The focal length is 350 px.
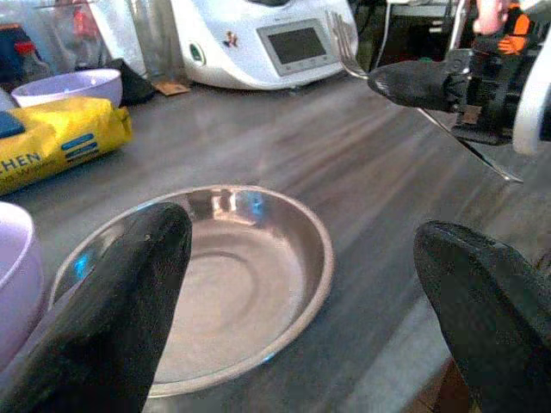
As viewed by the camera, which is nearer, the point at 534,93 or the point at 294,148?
the point at 534,93

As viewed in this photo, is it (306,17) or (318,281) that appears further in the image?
(306,17)

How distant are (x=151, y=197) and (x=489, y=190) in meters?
0.292

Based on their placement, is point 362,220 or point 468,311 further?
point 362,220

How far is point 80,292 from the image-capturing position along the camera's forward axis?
61mm

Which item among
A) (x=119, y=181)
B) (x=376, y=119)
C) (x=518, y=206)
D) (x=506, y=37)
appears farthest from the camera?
(x=376, y=119)

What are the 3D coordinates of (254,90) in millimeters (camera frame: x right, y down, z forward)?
(-42, -189, 577)

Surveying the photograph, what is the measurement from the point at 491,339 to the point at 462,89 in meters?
0.178

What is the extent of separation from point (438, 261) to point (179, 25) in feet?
1.865

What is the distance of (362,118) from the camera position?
0.440 meters

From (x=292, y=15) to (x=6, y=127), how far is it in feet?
1.388

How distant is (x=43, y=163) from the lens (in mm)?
330

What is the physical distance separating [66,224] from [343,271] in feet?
0.770

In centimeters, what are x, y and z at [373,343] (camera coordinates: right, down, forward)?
(4.9, 7.2, 18.0)

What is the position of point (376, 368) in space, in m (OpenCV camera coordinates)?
(0.047, 0.080, 0.169)

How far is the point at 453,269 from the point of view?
80mm

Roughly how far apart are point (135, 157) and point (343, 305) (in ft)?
0.989

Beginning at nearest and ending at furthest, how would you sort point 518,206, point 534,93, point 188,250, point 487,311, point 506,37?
point 487,311, point 188,250, point 534,93, point 506,37, point 518,206

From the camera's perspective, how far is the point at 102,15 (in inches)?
21.42

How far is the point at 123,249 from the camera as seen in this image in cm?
7.1

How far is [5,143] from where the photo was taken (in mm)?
322

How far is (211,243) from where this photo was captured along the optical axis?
23.7 centimetres

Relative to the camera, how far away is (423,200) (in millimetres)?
280
